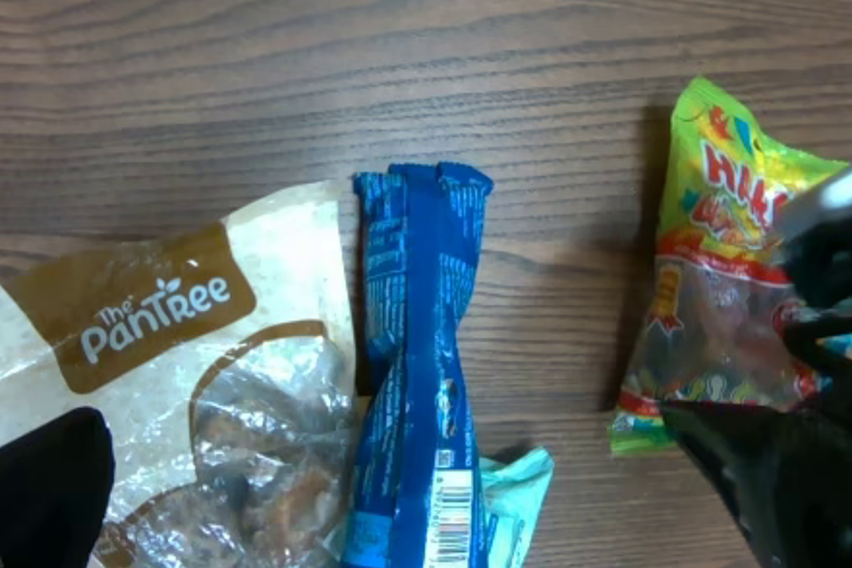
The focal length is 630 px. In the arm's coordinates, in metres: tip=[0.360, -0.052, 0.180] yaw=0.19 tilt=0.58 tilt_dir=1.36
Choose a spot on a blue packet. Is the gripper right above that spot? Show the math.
Blue packet: pixel (416, 509)
Where the gripper would land: (331, 339)
Gap right in the image ≈ 0.026 m
Gap up in the image ≈ -0.053 m
Image right, in the arm's axes = (cos(yaw), sin(yaw)) = (cos(0.19), sin(0.19)) = (0.982, 0.189)
Image up, in the arm's axes = (-sin(yaw), cos(yaw)) = (-0.189, 0.982)
Move = gap right * image right + gap up * image up = 0.026 * (0.982, 0.189) + (-0.053) * (-0.189, 0.982) = (0.036, -0.047) m
New position = tip + move = (0.360, -0.052) + (0.036, -0.047) = (0.396, -0.099) m
Distance to move = sqrt(0.036^2 + (-0.047)^2) = 0.059 m
Lined up (within 0.02 m)? 0.059 >= 0.02, so no
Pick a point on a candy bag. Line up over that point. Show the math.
Candy bag: pixel (711, 356)
Where the gripper would land: (331, 339)
Gap right in the image ≈ 0.165 m
Gap up in the image ≈ -0.009 m
Image right, in the arm's axes = (cos(yaw), sin(yaw)) = (cos(0.19), sin(0.19)) = (0.982, 0.189)
Image up, in the arm's axes = (-sin(yaw), cos(yaw)) = (-0.189, 0.982)
Move = gap right * image right + gap up * image up = 0.165 * (0.982, 0.189) + (-0.009) * (-0.189, 0.982) = (0.164, 0.022) m
New position = tip + move = (0.360, -0.052) + (0.164, 0.022) = (0.524, -0.030) m
Distance to move = sqrt(0.164^2 + 0.022^2) = 0.165 m
Lined up before moving (within 0.02 m)? 0.165 >= 0.02, so no
